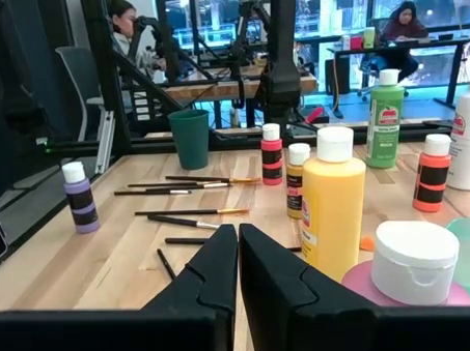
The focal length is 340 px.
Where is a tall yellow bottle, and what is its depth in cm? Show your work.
Pixel: (333, 171)
Endpoints: (303, 201), (361, 206)
Apparent size = sqrt((361 - 303)^2 + (206 - 201)^2) = 58 px
True size ≈ 4.5 cm
Distance = focal length * true size / apparent size = 340 * 4.5 / 58 = 26.4 cm
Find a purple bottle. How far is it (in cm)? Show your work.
Pixel: (78, 184)
Endpoints: (71, 163), (89, 232)
Apparent size = sqrt((89 - 71)^2 + (232 - 163)^2) = 71 px
True size ≈ 10.2 cm
Distance = focal length * true size / apparent size = 340 * 10.2 / 71 = 48.8 cm
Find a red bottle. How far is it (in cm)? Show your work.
Pixel: (271, 143)
Endpoints: (270, 124), (273, 184)
Apparent size = sqrt((273 - 270)^2 + (184 - 124)^2) = 60 px
True size ≈ 10.1 cm
Distance = focal length * true size / apparent size = 340 * 10.1 / 60 = 57.2 cm
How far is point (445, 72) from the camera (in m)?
3.637
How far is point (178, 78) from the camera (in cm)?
204.3
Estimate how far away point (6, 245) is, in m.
0.439
